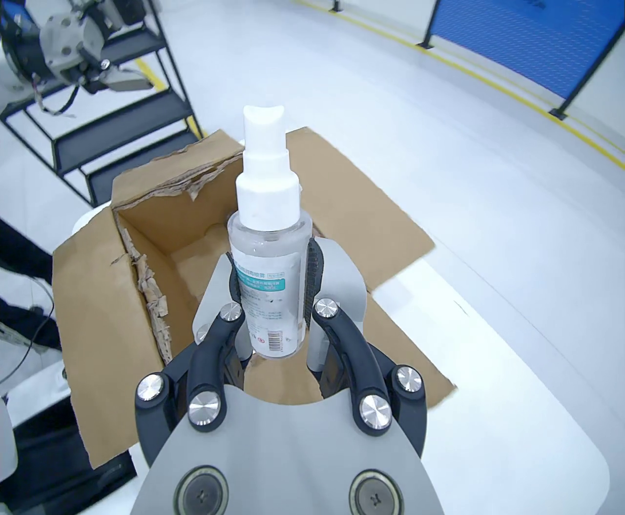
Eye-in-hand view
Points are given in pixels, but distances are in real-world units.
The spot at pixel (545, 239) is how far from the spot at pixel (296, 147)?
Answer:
approx. 1.573 metres
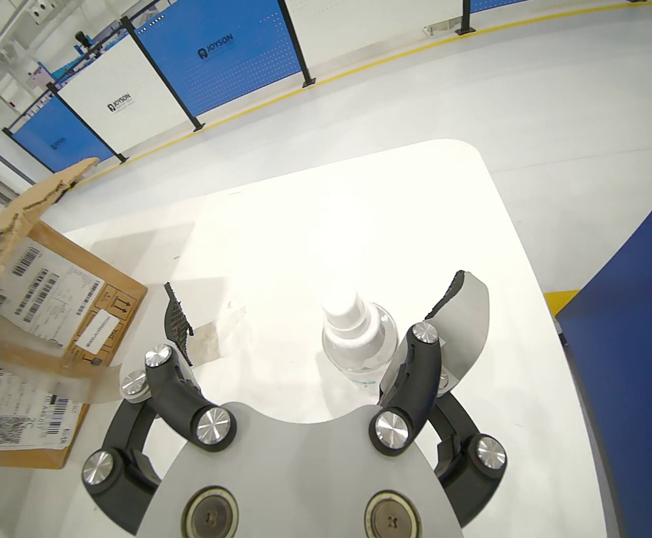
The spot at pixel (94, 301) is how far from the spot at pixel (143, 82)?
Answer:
approx. 3.337 metres
